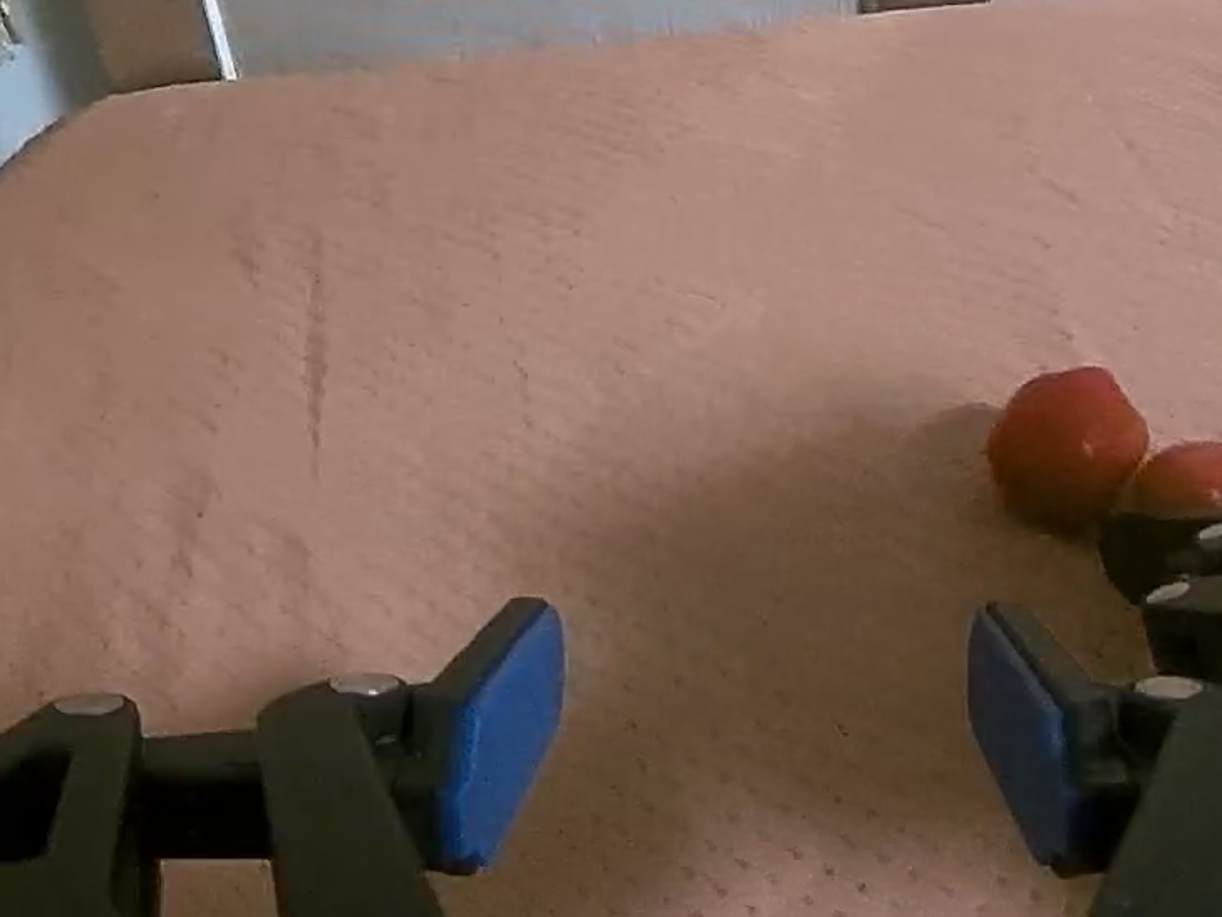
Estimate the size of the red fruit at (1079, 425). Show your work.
Real size: about 3.6 cm
Endpoints: (1020, 515), (1112, 377)
Size in the image = sqrt((1112 - 1020)^2 + (515 - 377)^2) = 166 px
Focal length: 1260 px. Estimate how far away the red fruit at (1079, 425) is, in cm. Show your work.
Depth = focal length * real size / size in the image = 1260 * 3.6 / 166 = 27.3 cm
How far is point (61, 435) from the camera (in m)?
0.31
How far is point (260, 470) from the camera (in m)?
0.30
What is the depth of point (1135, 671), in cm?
24.1
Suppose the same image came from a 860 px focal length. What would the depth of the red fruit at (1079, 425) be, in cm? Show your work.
Depth = focal length * real size / size in the image = 860 * 3.6 / 166 = 18.7 cm
